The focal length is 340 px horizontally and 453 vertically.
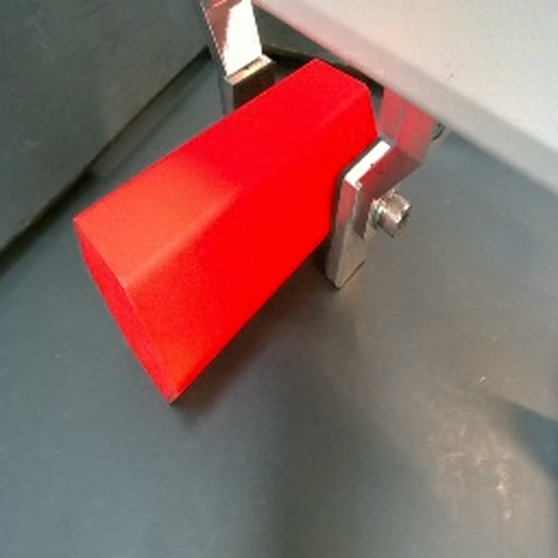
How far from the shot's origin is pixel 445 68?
6.0 centimetres

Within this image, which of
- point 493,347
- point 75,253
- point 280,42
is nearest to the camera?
point 493,347

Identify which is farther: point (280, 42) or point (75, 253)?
point (280, 42)

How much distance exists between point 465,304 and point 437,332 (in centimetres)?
1.8

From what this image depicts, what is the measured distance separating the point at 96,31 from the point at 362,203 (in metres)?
0.154

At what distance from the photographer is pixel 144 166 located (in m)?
0.174

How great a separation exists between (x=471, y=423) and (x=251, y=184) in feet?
0.296

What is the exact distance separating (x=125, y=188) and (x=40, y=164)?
75 mm

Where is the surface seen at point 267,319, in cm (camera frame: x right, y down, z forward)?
(-0.2, 1.1, 12.8)

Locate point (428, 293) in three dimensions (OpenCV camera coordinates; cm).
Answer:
(6.2, 0.4, 13.5)

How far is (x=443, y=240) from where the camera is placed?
0.492ft

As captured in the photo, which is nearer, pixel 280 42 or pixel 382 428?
pixel 382 428

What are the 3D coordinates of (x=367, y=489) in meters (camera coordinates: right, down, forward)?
(0.028, 0.045, 0.099)

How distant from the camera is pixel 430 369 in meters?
0.118

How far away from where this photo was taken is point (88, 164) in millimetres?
162

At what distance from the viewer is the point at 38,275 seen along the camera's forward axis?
0.137 metres

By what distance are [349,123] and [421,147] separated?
1.23 inches

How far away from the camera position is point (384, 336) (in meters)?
0.125

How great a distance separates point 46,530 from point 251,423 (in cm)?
6.0

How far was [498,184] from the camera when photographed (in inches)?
6.71

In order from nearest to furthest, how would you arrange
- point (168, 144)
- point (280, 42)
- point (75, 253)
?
1. point (75, 253)
2. point (168, 144)
3. point (280, 42)

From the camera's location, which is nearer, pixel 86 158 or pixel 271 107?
pixel 271 107

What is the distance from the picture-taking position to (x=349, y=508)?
9.6cm
